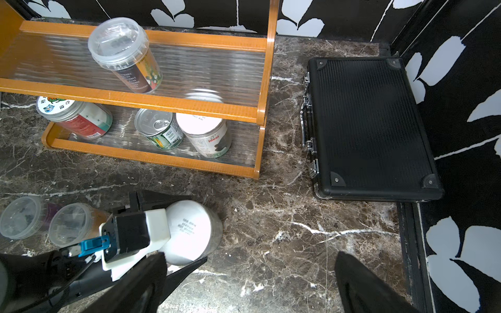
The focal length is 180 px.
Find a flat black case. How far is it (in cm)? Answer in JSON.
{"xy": [366, 128], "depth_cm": 33.8}
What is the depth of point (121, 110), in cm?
45.0
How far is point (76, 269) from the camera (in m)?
0.187
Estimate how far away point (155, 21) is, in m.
0.571
